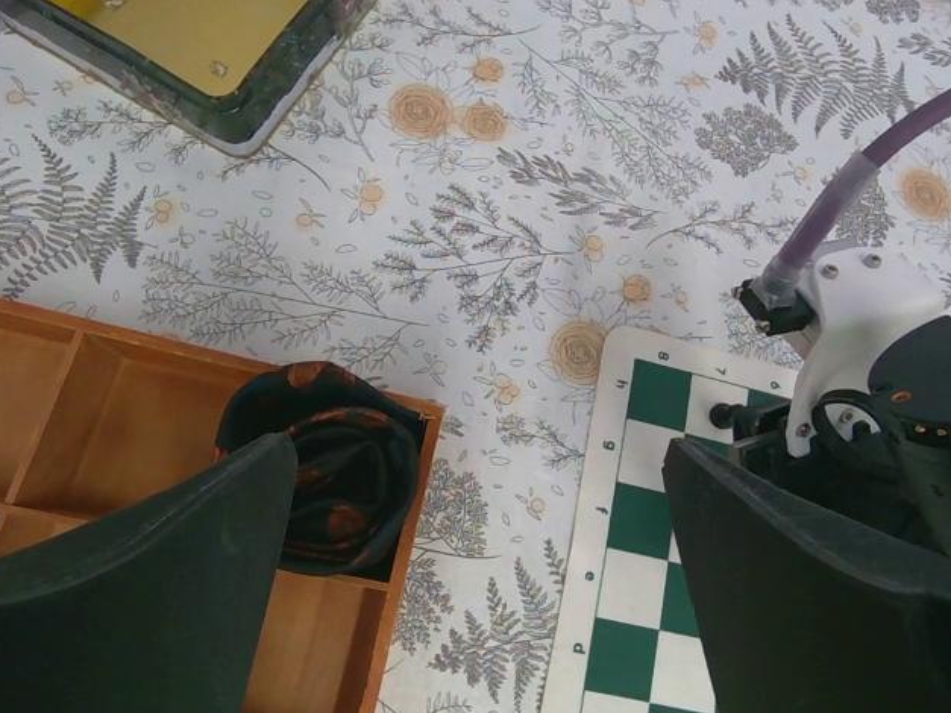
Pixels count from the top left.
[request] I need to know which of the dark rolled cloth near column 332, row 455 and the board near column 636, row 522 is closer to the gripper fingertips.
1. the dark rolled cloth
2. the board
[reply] 1.
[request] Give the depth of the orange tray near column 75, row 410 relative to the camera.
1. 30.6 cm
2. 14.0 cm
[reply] 1.
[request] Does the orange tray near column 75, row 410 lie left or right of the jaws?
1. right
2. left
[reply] 2.
